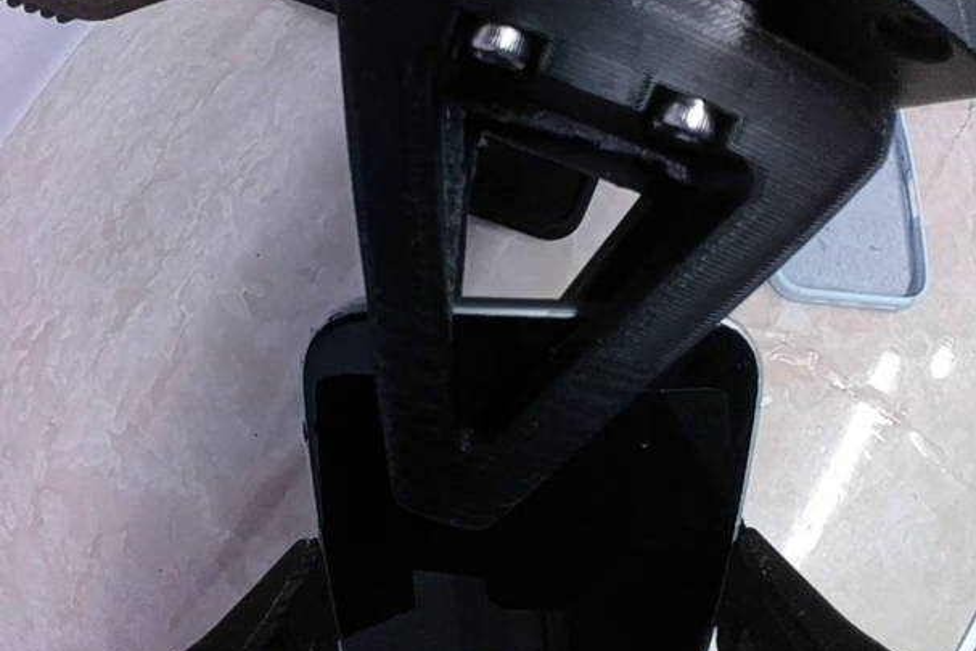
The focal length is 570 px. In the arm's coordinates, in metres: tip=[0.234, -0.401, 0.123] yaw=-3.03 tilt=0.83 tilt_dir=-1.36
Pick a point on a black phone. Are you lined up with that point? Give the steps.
Black phone: at (643, 511)
Spot straight below the gripper: (523, 568)
Offset right in the image ≈ 0.021 m
Offset up in the image ≈ 0.010 m
Image right, in the arm's axes = (cos(yaw), sin(yaw)) = (cos(-3.03), sin(-3.03)) = (-0.994, -0.111)
Image up, in the arm's axes = (-sin(yaw), cos(yaw)) = (0.111, -0.994)
Move = offset right × image right + offset up × image up = 0.021 × (-0.994, -0.111) + 0.010 × (0.111, -0.994) = (-0.020, -0.012) m
Goal = tip + move = (0.234, -0.401) + (-0.020, -0.012) = (0.214, -0.413) m
Length of the move = √((-0.020)² + (-0.012)²) = 0.023 m
Lined up (within 0.02 m)? 0.023 ≥ 0.02, so no
